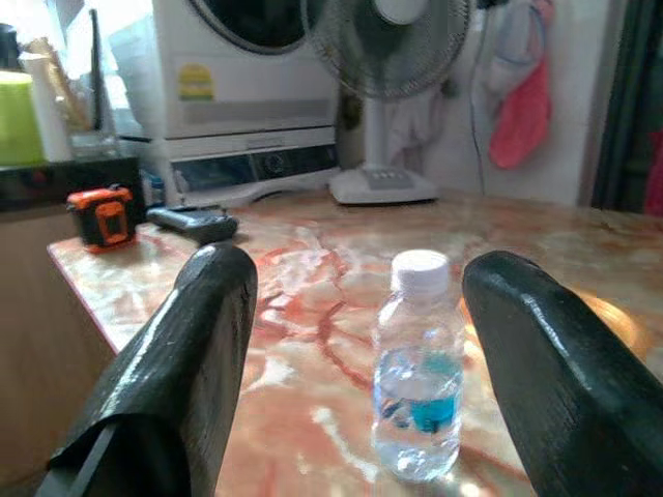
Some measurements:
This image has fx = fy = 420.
is the bottle at pixel (416,367) closer than 10 cm to the camera
No.

How far are the bottle at pixel (416,367) and the spot at (424,276) from each other, in centimeters? Roughly is fine.
5 cm.

What's the camera's distance to the spot at (189,220), in centimeters? Roughly is fine.
70 cm.

The spot at (625,351) to the spot at (540,331), how far, in centimeters? Roughly is fine.
1 cm.

Straight-line distance, the spot at (103,231) to the spot at (44,107), in centimeters? Roughly is fine.
50 cm.

